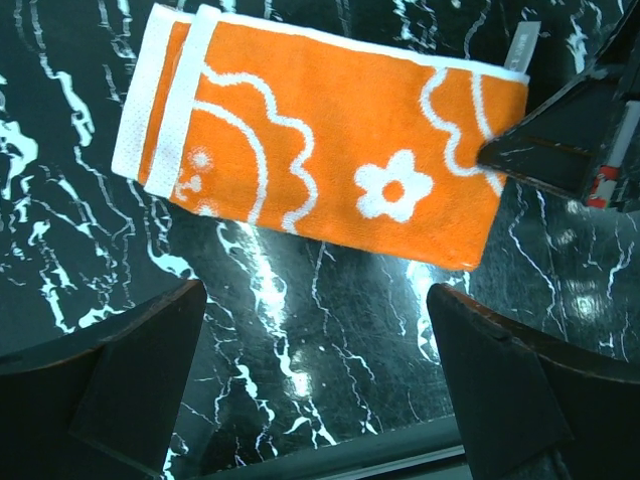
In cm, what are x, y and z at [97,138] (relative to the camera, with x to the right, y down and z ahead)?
(-16.0, -7.3, 28.0)

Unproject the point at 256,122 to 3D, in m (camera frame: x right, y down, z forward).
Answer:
(-0.042, -0.077, 0.256)

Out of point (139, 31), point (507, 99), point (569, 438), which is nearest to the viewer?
point (569, 438)

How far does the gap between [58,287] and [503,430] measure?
12.60 inches

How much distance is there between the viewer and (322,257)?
0.29m

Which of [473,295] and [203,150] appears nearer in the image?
[203,150]

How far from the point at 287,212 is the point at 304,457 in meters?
0.20

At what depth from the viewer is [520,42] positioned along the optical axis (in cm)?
25.3

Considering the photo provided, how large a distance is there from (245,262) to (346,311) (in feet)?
0.28

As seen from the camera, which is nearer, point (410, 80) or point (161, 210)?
point (410, 80)

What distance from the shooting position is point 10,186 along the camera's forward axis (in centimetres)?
28.7

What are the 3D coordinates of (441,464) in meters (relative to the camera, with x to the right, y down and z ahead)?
(0.097, 0.180, 0.310)

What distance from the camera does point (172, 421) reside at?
0.393ft

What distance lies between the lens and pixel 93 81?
274mm

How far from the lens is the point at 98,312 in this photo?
30.0 centimetres

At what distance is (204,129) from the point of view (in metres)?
0.26

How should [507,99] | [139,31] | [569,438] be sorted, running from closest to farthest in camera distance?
[569,438] → [507,99] → [139,31]

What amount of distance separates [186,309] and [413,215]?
0.17m

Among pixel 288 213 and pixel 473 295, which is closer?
pixel 288 213

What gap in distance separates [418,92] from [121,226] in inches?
9.05

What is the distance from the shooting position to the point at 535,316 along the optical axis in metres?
0.29

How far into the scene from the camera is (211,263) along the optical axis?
29.1 cm
